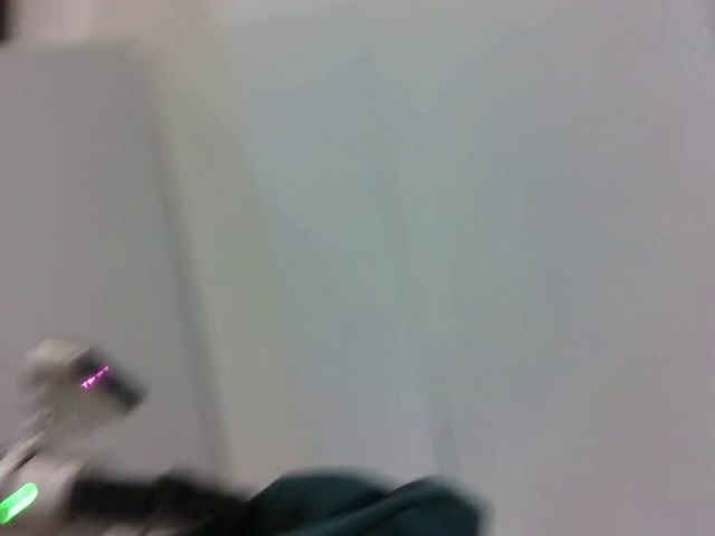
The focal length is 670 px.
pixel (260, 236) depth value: 1.050 m
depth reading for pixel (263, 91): 0.957 m
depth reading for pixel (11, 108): 1.184 m
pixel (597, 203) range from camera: 0.504 m
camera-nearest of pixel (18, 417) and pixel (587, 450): Pixel (587, 450)
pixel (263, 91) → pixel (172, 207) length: 0.419 m
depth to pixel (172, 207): 1.287 m
